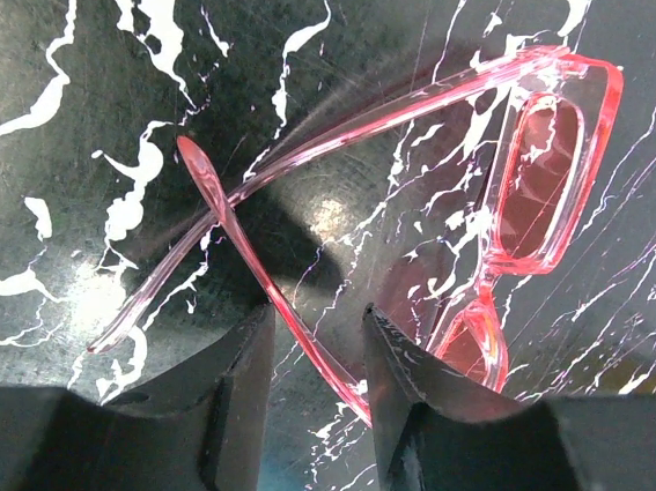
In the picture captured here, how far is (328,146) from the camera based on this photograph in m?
0.13

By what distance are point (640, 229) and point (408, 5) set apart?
15.9 cm

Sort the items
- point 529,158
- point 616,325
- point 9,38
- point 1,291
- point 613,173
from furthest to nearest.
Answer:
point 616,325, point 613,173, point 529,158, point 1,291, point 9,38

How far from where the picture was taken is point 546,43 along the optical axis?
14.7 centimetres

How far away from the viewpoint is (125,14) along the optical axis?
102mm

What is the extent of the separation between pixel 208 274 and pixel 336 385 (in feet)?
0.23

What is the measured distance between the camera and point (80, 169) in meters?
0.11

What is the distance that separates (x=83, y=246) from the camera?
12.0 centimetres

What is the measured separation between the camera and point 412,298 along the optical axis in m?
0.17

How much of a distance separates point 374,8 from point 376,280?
8.6 cm

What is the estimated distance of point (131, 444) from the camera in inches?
1.80

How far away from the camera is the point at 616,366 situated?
257 millimetres

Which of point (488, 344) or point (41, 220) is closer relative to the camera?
point (41, 220)

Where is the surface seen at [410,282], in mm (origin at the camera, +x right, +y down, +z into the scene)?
(31, 14, 169)

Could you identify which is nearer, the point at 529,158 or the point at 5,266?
the point at 5,266

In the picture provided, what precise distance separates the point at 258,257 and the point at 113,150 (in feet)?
0.17

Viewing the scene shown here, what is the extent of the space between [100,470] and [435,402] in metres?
0.05

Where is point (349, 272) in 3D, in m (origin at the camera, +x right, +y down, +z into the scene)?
(0.008, 0.009, 0.156)

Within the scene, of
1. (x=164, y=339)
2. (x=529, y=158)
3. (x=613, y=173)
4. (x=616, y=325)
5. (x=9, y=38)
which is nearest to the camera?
(x=9, y=38)

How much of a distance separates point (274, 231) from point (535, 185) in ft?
0.32

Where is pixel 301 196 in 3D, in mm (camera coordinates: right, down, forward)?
(-8, -15, 138)

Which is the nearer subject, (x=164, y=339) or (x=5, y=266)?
(x=5, y=266)

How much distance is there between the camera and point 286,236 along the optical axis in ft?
0.46
